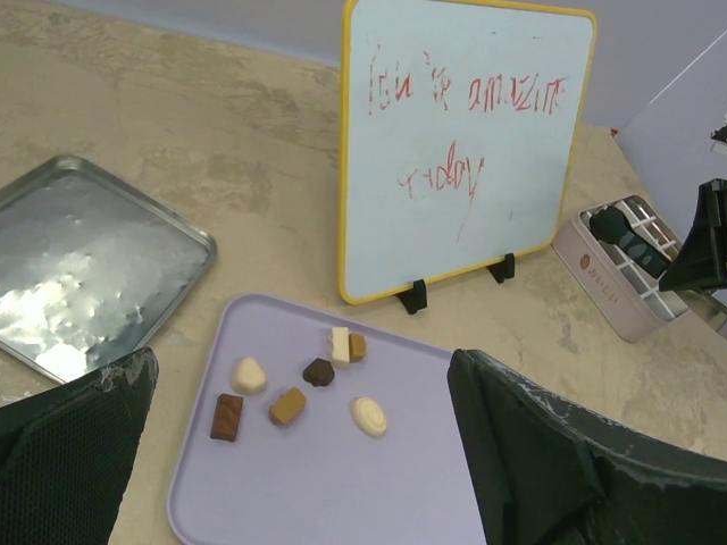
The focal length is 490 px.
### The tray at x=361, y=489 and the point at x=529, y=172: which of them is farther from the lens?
The point at x=529, y=172.

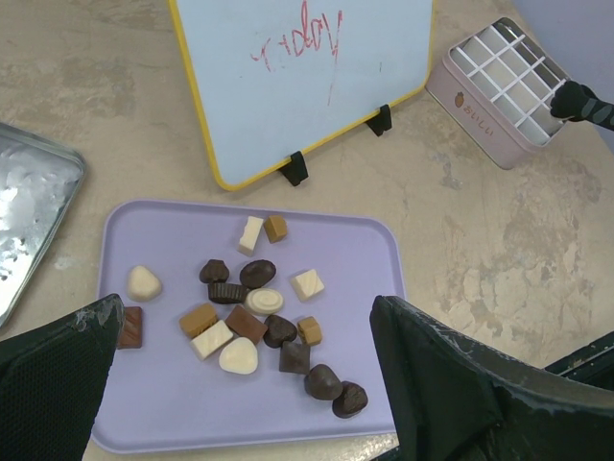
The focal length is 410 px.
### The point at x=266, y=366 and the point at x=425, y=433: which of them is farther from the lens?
The point at x=266, y=366.

